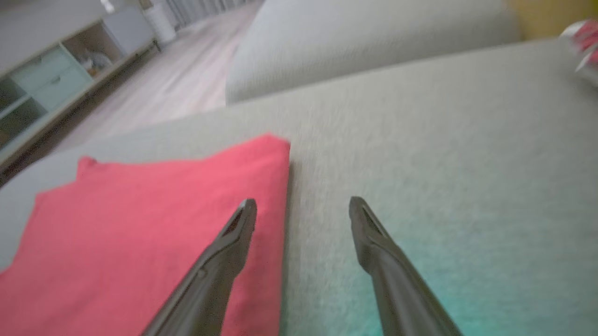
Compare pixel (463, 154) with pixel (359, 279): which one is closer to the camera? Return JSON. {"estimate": "pixel (359, 279)"}
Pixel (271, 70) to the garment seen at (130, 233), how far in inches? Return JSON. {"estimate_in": 15.0}
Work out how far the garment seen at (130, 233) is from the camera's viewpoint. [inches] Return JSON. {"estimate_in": 4.7}
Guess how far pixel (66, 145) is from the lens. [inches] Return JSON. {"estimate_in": 58.7}
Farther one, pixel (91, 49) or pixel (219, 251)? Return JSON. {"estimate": "pixel (91, 49)"}
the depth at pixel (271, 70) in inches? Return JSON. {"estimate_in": 16.4}
